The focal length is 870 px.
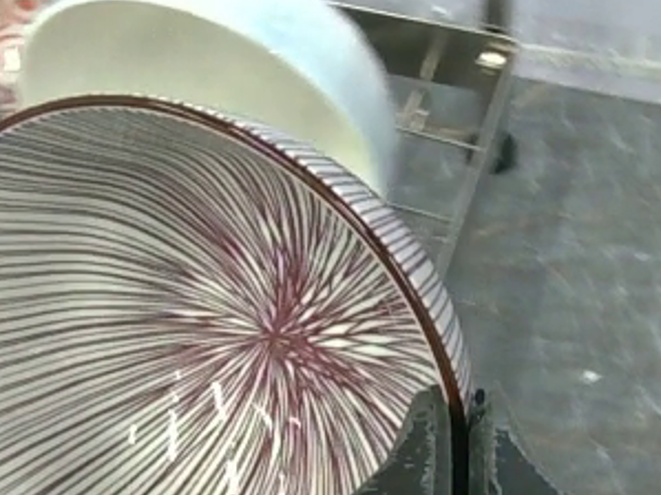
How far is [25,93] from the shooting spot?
0.273 metres

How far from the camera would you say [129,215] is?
179mm

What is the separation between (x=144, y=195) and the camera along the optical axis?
176 millimetres

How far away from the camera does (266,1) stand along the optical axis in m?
0.248

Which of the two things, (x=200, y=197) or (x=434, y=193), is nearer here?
(x=200, y=197)

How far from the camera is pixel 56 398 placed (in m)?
0.185

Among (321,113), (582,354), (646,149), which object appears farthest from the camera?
(646,149)

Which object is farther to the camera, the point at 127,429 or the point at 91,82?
the point at 91,82

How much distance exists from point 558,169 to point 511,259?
0.057 metres

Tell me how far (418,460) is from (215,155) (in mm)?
82

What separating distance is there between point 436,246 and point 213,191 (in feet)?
0.682

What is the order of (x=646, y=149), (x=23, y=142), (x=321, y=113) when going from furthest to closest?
1. (x=646, y=149)
2. (x=321, y=113)
3. (x=23, y=142)

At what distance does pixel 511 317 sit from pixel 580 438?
0.059 meters

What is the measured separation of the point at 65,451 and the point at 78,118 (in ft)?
0.224

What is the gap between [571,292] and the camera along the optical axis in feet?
1.142

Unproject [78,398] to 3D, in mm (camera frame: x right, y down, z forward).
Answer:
(-51, 31, 186)

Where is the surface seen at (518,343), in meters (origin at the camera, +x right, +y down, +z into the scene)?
(0.075, 0.038, 0.336)

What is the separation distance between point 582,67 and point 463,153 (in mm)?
78

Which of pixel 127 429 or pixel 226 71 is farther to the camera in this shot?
pixel 226 71

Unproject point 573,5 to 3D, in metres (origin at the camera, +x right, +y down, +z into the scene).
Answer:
(0.113, -0.113, 0.397)

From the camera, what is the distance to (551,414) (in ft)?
1.033

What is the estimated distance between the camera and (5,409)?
182 millimetres

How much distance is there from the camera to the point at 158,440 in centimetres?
18.7
